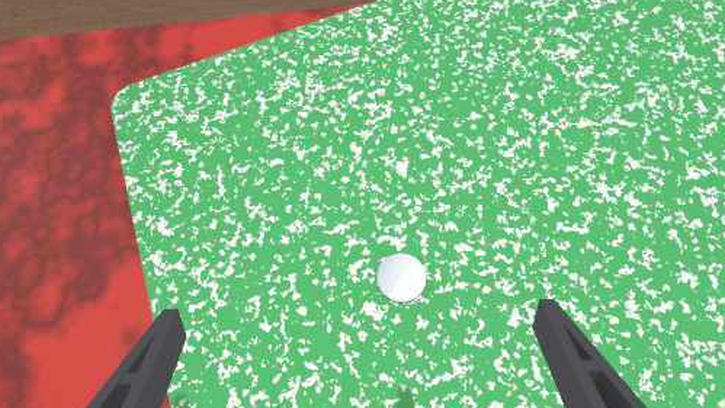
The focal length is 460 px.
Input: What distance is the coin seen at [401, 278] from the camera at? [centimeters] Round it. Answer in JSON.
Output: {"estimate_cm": 21}
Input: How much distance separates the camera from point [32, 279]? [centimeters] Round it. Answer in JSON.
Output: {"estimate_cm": 22}
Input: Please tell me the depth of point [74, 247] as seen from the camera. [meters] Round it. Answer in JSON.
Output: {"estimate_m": 0.23}
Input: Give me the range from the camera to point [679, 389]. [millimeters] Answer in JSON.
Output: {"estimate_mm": 190}
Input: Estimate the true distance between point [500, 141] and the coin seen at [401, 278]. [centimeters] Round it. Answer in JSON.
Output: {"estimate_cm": 9}
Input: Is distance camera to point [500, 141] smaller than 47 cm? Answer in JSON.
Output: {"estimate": true}
